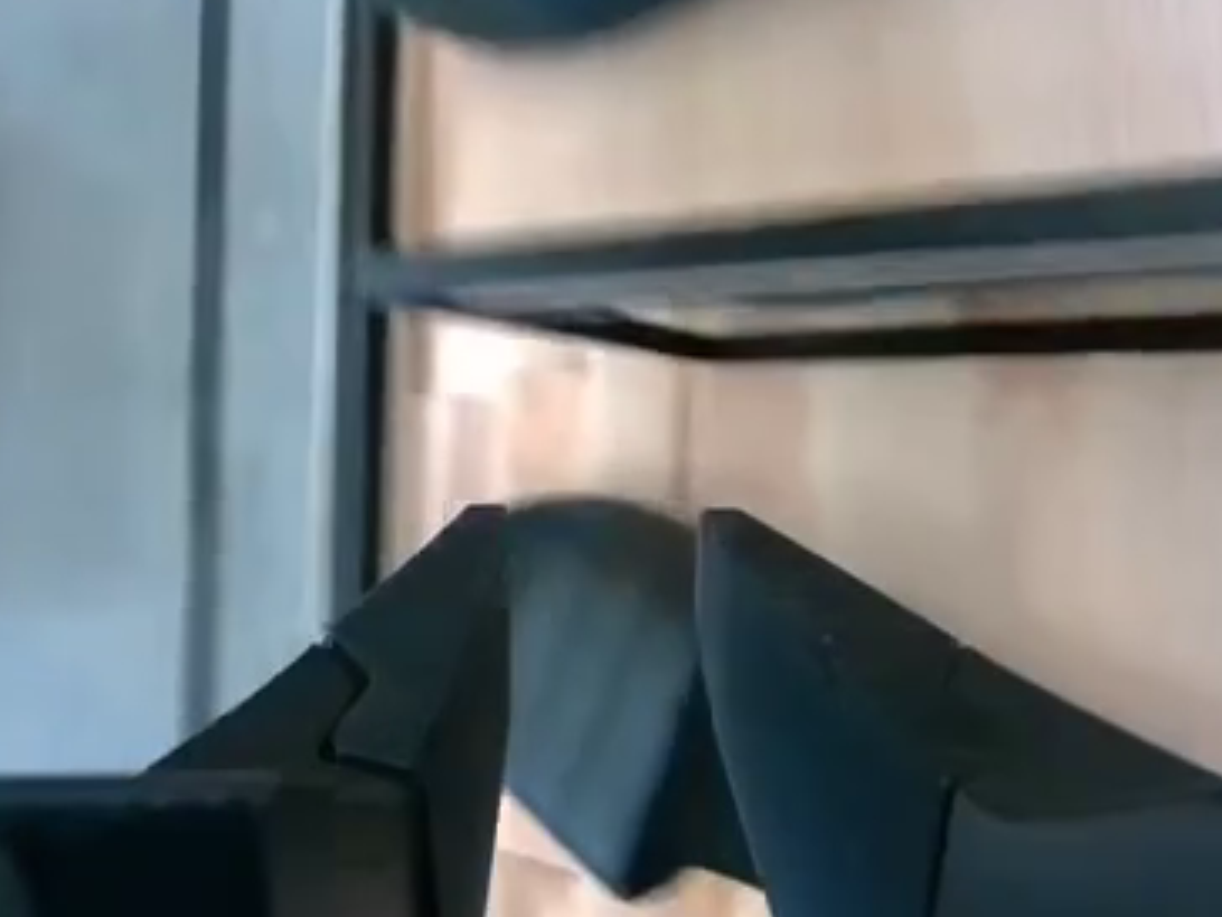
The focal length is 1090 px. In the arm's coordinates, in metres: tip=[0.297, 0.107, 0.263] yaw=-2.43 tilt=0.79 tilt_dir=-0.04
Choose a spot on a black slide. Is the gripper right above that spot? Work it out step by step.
Black slide: pixel (595, 673)
Going straight down, the gripper lands at: (1076, 540)
Gap right in the picture: about -0.137 m
Gap up in the picture: about -0.042 m
Picture right, in the arm's axes = (cos(yaw), sin(yaw)) = (cos(-2.43), sin(-2.43)) = (-0.757, -0.653)
Picture up, in the arm's axes = (-sin(yaw), cos(yaw)) = (0.653, -0.757)
Move = gap right * picture right + gap up * picture up = -0.137 * (-0.757, -0.653) + (-0.042) * (0.653, -0.757) = (0.076, 0.121) m
New position = tip + move = (0.297, 0.107) + (0.076, 0.121) = (0.373, 0.228) m
Distance to move = sqrt(0.076^2 + 0.121^2) = 0.143 m
Lined up (within 0.02 m)? 0.143 >= 0.02, so no
